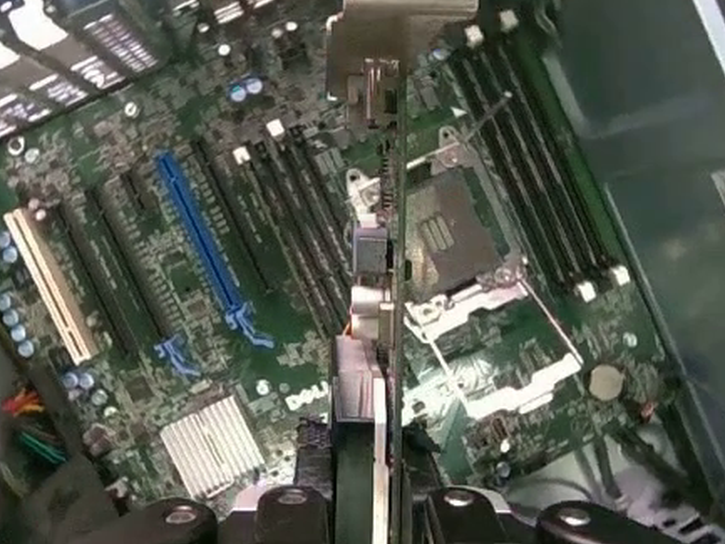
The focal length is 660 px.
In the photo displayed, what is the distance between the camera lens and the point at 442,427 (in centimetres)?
36.8

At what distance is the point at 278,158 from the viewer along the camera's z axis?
349 millimetres

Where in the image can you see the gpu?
[379,337]

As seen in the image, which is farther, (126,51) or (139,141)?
(139,141)

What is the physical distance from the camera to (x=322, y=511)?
4.10 inches

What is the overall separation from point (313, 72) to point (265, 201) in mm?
74

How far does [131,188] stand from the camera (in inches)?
13.24

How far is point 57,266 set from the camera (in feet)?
1.129

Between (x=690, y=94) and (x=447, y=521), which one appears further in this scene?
(x=690, y=94)

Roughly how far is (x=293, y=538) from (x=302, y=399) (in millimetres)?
270

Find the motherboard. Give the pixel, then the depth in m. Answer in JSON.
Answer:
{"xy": [133, 337], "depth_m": 0.350}

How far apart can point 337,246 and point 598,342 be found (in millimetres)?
155

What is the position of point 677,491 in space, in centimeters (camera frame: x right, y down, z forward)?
(18.3, 12.8, 39.6)

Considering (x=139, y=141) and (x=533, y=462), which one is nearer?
(x=139, y=141)

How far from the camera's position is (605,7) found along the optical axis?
276 mm

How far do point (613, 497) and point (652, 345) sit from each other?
0.096 meters

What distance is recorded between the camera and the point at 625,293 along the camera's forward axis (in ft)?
1.220

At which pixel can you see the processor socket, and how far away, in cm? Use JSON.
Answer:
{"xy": [459, 236], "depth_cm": 36.0}

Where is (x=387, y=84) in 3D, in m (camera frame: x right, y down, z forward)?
(0.005, -0.040, 0.140)

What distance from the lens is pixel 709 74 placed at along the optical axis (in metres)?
0.225
